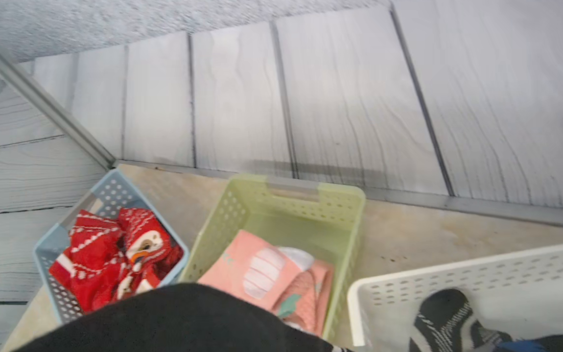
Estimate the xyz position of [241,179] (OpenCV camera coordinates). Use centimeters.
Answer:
(-6.3, 0.9, 49.4)

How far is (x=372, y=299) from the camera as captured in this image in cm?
36.9

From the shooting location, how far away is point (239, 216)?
1.679 feet

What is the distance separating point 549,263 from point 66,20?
26.04 inches

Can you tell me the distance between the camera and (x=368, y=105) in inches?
17.12

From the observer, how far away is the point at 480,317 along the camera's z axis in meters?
0.369

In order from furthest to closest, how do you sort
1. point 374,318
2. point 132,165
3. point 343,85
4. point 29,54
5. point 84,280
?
point 132,165 → point 29,54 → point 84,280 → point 343,85 → point 374,318

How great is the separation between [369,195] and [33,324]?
64.0 cm

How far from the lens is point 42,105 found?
629 millimetres

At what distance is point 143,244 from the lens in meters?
0.498

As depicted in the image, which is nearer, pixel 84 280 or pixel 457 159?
pixel 457 159

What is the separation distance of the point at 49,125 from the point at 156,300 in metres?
0.744

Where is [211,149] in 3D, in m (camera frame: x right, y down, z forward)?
(-0.132, -0.042, 0.610)

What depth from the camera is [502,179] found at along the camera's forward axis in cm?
42.7

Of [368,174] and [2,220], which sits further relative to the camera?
[2,220]

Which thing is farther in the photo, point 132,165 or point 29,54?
point 132,165

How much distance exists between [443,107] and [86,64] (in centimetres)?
53.4

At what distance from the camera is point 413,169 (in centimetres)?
47.4

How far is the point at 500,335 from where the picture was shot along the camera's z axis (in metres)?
0.335

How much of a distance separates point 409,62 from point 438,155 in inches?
4.94

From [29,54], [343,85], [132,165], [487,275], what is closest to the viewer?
[487,275]

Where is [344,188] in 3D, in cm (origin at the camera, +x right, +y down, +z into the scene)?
(7.8, 1.8, 42.8)

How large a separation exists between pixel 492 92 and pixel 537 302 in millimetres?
211
